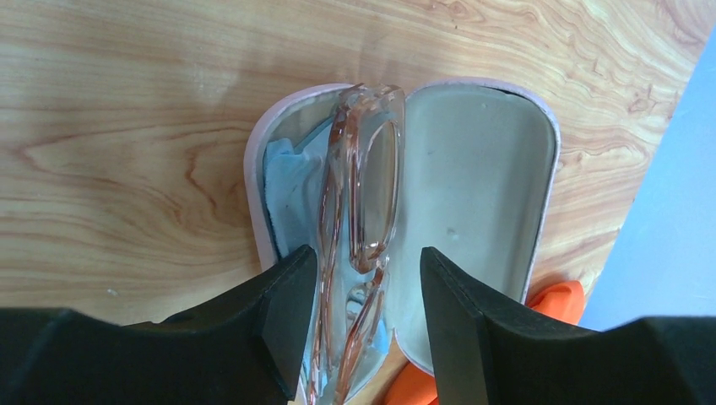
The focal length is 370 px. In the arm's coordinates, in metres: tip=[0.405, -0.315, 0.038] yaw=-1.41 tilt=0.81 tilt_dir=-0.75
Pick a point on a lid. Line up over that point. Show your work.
Lid: at (480, 126)
Spot straight below the gripper: (362, 251)
Error right in the image ≈ 0.039 m
Error up in the image ≈ 0.049 m
Image right, in the arm's axes = (cos(yaw), sin(yaw)) = (cos(-1.41), sin(-1.41)) = (0.160, -0.987)
Image up, in the arm's axes = (-sin(yaw), cos(yaw)) = (0.987, 0.160)
Move = error right × image right + error up × image up = 0.039 × (0.160, -0.987) + 0.049 × (0.987, 0.160) = (0.055, -0.031) m
Target = tip + move = (0.405, -0.315) + (0.055, -0.031) = (0.460, -0.346) m
Distance to move = √(0.055² + (-0.031)²) = 0.063 m
Lined up to begin with (within 0.02 m)? 0.063 ≥ 0.02, so no
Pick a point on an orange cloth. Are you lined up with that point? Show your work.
Orange cloth: at (560, 299)
Spot straight below the gripper: (362, 251)
Error right in the image ≈ 0.266 m
Error up in the image ≈ -0.158 m
Image right, in the arm's axes = (cos(yaw), sin(yaw)) = (cos(-1.41), sin(-1.41)) = (0.160, -0.987)
Image up, in the arm's axes = (-sin(yaw), cos(yaw)) = (0.987, 0.160)
Move = error right × image right + error up × image up = 0.266 × (0.160, -0.987) + (-0.158) × (0.987, 0.160) = (-0.113, -0.288) m
Target = tip + move = (0.405, -0.315) + (-0.113, -0.288) = (0.292, -0.603) m
Distance to move = √((-0.113)² + (-0.288)²) = 0.309 m
Lined up (within 0.02 m)? 0.309 ≥ 0.02, so no
